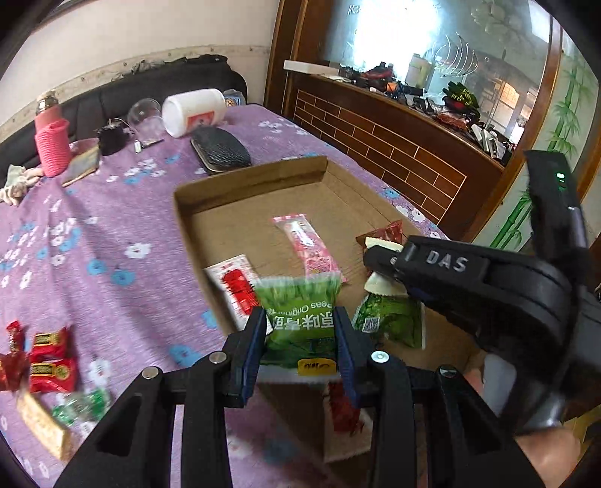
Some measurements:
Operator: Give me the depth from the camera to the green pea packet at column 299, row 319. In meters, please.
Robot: 0.111
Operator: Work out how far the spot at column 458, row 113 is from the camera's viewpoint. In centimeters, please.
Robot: 57.2
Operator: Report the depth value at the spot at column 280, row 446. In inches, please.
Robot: 4.3
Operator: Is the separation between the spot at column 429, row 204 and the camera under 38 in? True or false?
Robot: true
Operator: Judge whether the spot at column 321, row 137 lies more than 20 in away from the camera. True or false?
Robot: true
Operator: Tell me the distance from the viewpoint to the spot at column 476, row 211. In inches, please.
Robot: 25.2
